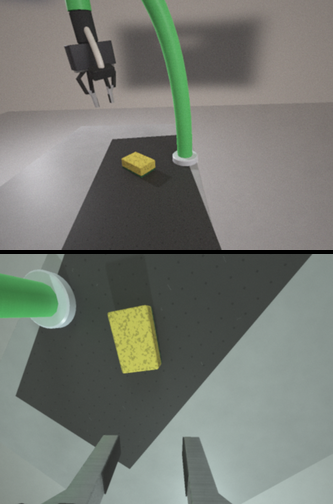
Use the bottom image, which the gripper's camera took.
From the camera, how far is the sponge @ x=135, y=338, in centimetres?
27.8
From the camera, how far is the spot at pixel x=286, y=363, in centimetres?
29.1
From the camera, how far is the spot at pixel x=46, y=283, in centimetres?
28.6
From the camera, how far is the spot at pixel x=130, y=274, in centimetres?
28.2
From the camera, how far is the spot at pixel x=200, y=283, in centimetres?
27.2
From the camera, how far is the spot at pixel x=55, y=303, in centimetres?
28.8
